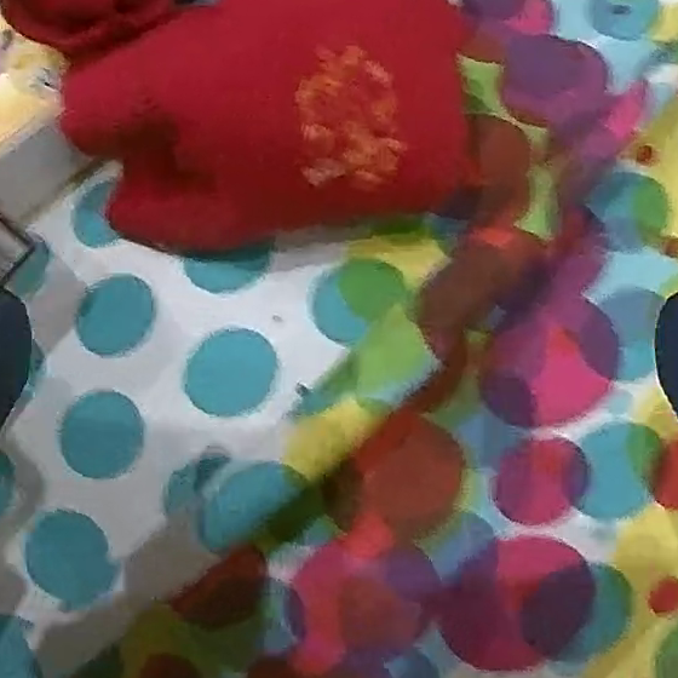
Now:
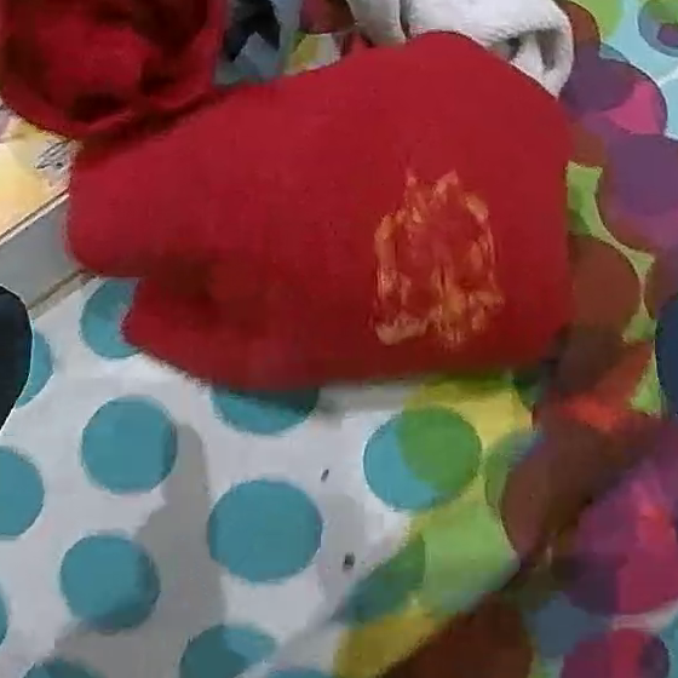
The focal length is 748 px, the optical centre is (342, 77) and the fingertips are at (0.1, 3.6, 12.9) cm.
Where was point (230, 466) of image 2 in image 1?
[201, 323]
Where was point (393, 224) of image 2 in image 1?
[311, 87]
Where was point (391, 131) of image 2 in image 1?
[313, 29]
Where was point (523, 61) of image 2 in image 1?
out of view
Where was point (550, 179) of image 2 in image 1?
[447, 62]
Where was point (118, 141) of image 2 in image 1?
[96, 51]
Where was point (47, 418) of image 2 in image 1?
[47, 303]
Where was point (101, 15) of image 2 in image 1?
out of view
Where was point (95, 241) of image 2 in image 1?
[81, 127]
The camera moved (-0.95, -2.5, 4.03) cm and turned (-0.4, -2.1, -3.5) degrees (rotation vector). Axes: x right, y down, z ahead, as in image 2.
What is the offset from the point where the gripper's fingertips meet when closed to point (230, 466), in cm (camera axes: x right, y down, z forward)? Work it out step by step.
Same point in image 1: (201, 323)
Lens distortion: too large to triangulate
Depth ≈ 14.7 cm
Right of the camera ≈ -2.5 cm
Down from the camera ≈ 8.5 cm
From the fingertips = (right, down, depth) - fingertips = (-2.5, 8.5, 14.7) - (0.1, 3.6, 12.9) = (-2.6, 4.9, 1.8) cm
If I closed now, would that point be between the fingertips? no
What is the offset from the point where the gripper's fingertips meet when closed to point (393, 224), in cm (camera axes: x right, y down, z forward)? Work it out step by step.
Same point in image 1: (311, 87)
Lens distortion: small
With the camera's turn undone = (311, 87) rotated by (0.4, 2.1, 3.5) degrees = (338, 81)
Shift in y = 81 - 224 = -143 px
Pixels from centre = 81 - 77 = 4 px
Depth = (focal length · move down - pixels from centre · move ahead) / shift = (748 · (-2.5) - 4 · 4.03) / (-143) = (-1870 - 16.12) / (-143) = -1886.12 / (-143) = 13.2 cm
Right of the camera = (x - centre x) · depth / focal length = (393 - 342) · 13.2 / 748 = 0.9 cm
Down from the camera = (y - centre y) · depth / focal length = (224 - 77) · 13.2 / 748 = 2.6 cm
From the fingertips = (right, down, depth) - fingertips = (0.9, 2.6, 13.2) - (0.1, 3.6, 12.9) = (0.8, -1.0, 0.3) cm
If I closed now, would that point be between the fingertips? maybe
